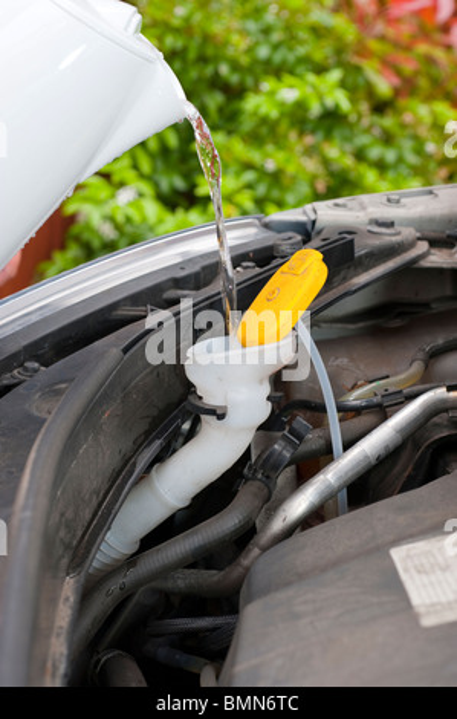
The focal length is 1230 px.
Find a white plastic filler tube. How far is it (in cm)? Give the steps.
Location: (210, 445)
Opposite edges: (103, 571), (292, 332)
Apparent size = sqrt((292 - 103)^2 + (571 - 332)^2) = 305 px
True size ≈ 18.5 cm
Distance = focal length * true size / apparent size = 1230 * 18.5 / 305 = 74.6 cm
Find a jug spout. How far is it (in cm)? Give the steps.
Location: (142, 113)
Opposite edges: (83, 179), (175, 75)
Apparent size = sqrt((175 - 83)^2 + (179 - 75)^2) = 139 px
True size ≈ 8.4 cm
Distance = focal length * true size / apparent size = 1230 * 8.4 / 139 = 74.3 cm
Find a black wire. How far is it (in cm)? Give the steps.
Location: (353, 403)
Opposite edges: (275, 413), (445, 383)
Apparent size = sqrt((445 - 275)^2 + (413 - 383)^2) = 173 px
True size ≈ 11.8 cm
Distance = focal length * true size / apparent size = 1230 * 11.8 / 173 = 83.9 cm
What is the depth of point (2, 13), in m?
0.681
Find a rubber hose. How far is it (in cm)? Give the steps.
Location: (168, 559)
Opposite edges: (75, 629), (268, 490)
Apparent size = sqrt((268 - 75)^2 + (629 - 490)^2) = 238 px
True size ≈ 14.1 cm
Distance = focal length * true size / apparent size = 1230 * 14.1 / 238 = 72.9 cm
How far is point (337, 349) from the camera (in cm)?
96.5
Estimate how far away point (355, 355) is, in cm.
96.1
